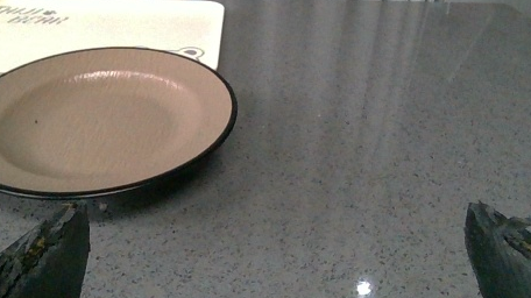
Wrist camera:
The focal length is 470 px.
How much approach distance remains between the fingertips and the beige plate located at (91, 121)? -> 28.0 cm
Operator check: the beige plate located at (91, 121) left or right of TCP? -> left
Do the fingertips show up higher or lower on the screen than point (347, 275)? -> higher
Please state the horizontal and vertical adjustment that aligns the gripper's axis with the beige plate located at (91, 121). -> left by 13.3 cm, then down by 14.7 cm
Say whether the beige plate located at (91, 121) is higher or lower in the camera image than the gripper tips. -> higher
